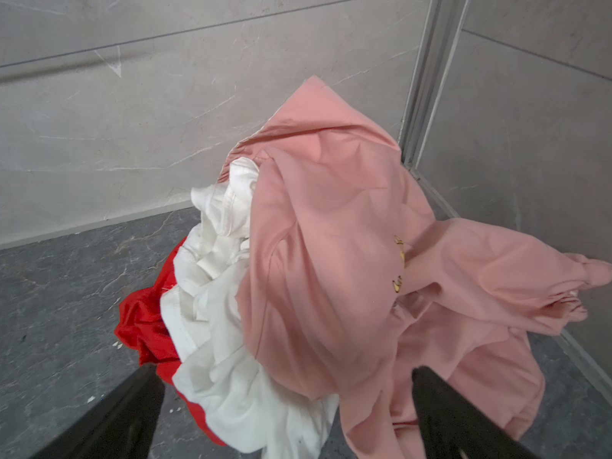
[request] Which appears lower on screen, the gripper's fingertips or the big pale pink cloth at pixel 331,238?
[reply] the gripper's fingertips
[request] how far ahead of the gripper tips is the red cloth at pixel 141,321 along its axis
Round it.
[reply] 13 cm
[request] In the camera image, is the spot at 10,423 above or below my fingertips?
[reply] below
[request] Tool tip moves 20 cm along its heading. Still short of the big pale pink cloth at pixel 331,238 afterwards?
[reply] nope
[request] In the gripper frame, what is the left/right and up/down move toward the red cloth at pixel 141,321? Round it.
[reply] left by 14 cm and down by 11 cm
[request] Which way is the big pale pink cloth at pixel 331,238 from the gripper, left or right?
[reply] right
